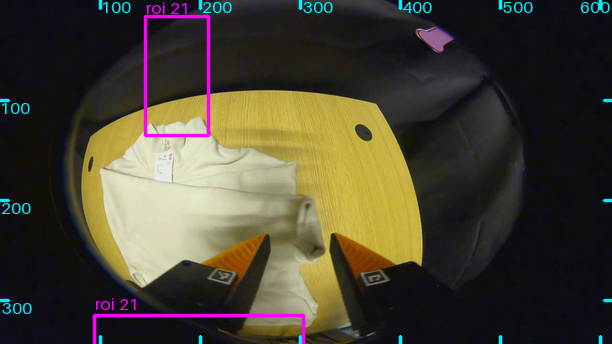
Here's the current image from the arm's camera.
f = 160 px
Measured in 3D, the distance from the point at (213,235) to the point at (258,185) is 124 millimetres.
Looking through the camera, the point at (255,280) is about 83 millimetres away.
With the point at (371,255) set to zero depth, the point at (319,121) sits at 231 millimetres.
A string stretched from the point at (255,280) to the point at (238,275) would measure 26 millimetres.
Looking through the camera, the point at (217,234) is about 200 millimetres away.
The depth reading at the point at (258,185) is 240 millimetres.
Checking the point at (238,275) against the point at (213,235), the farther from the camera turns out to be the point at (213,235).
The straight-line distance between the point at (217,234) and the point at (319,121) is 325 millimetres.
